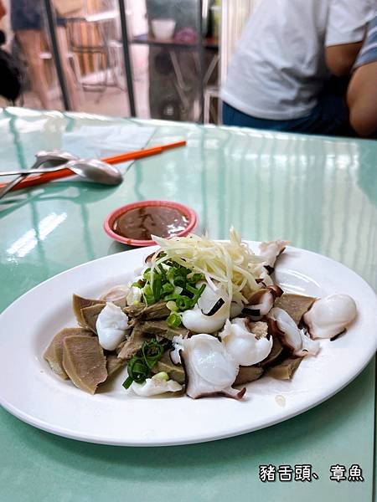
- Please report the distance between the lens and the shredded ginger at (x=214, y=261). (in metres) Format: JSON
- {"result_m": 0.582}
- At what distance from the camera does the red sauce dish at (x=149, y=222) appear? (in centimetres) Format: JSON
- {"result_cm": 75.6}
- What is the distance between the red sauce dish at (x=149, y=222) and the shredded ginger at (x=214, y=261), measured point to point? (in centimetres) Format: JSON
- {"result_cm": 18.7}
